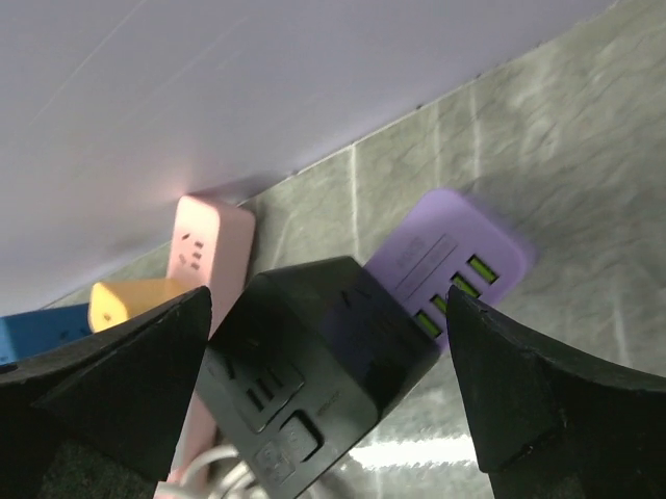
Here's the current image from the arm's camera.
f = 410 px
**lateral delta fingertips to the black cube plug seen at column 312, row 364
(in inches) Positive means right.**
-0.1

**How far to the left or right of where the gripper is pointing is the pink strip seen at column 213, row 244 in inches? Positive means right.**
-2.5

**How much left-right adjustment before the fingers are lined up with the purple power strip seen at column 453, row 255 in inches? Use signs: + is right.**
+1.9

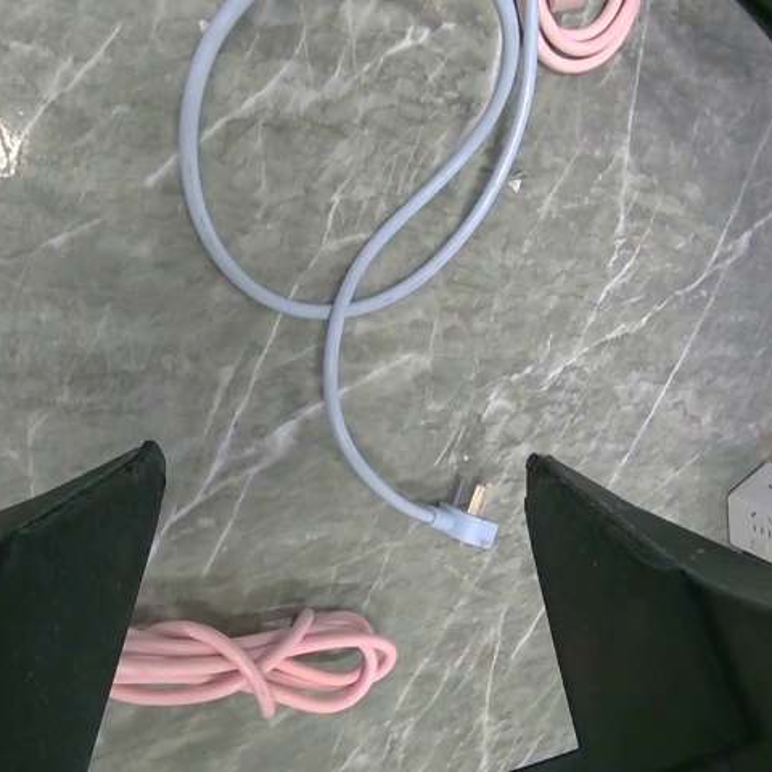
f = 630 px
**lateral delta fingertips to the free plug seen at column 467, row 518
(in inches) Use signs: + is right.**
+2.4

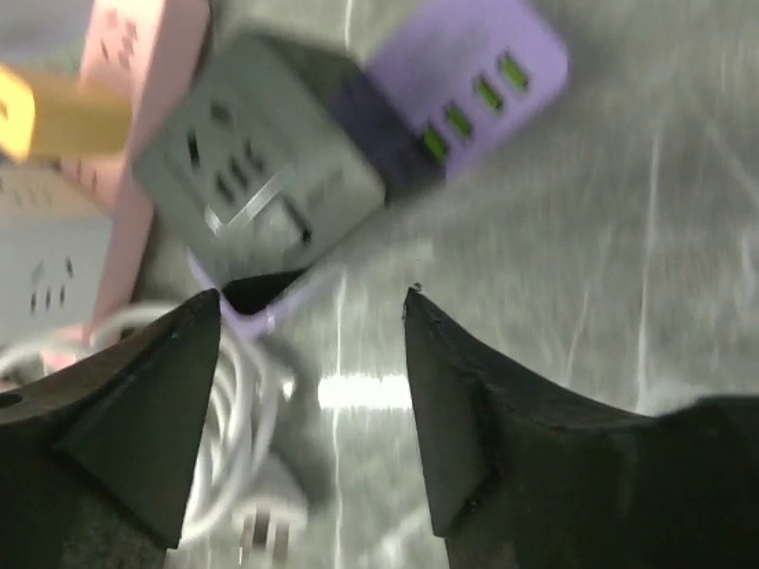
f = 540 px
**lateral delta fingertips to the purple socket seen at column 470, row 59
(in inches) Positive means right.**
+1.9

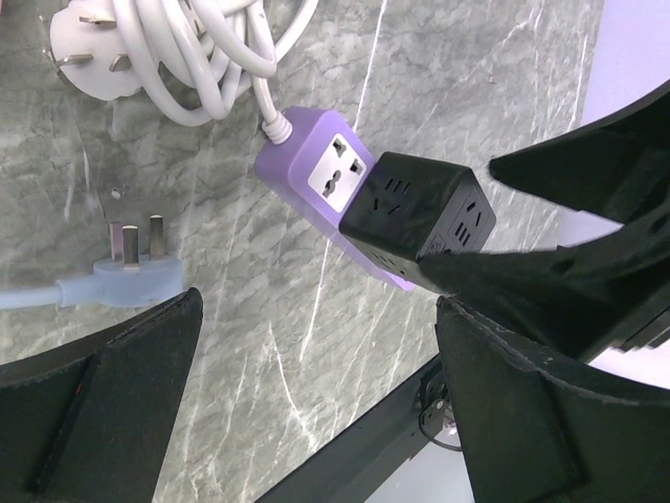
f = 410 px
**lateral delta fingertips to the loose light-blue plug seen at column 126, row 272
(in inches) Count right as positive.**
-3.2

